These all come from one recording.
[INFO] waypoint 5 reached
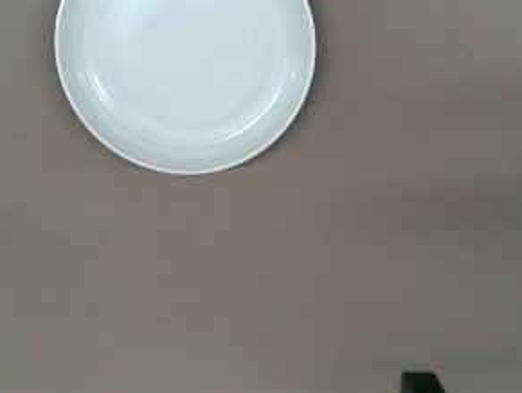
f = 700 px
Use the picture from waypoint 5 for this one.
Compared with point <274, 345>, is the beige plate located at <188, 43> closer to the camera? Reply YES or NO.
YES
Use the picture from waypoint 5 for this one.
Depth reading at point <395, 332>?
Approximately 629 mm.
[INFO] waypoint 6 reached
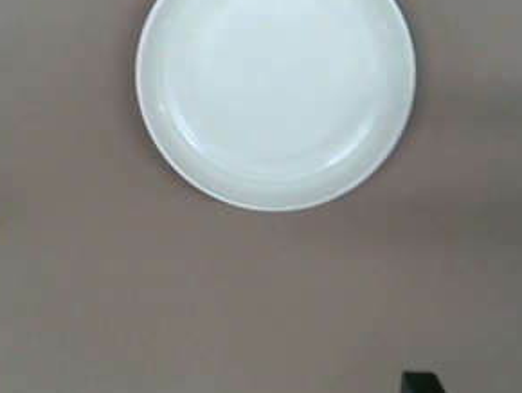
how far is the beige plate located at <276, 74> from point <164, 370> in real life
Roughly 268 mm.
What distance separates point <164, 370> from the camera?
It's roughly 600 mm from the lens.
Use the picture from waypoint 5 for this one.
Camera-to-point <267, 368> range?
I'd estimate 642 mm.
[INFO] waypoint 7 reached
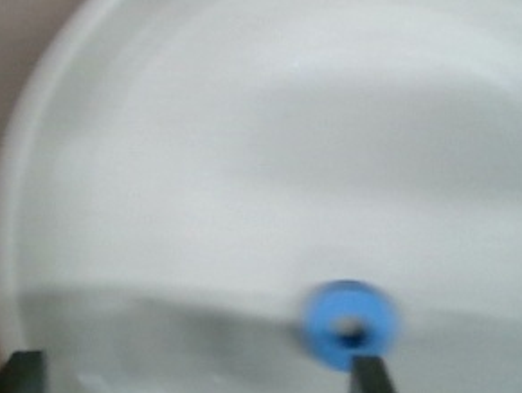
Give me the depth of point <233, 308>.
It's about 201 mm away.
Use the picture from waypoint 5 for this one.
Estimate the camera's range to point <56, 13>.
I'd say 538 mm.
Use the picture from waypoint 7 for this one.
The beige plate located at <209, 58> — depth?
Looks like 180 mm.
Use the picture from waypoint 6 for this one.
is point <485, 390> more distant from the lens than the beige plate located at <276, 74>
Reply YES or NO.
YES
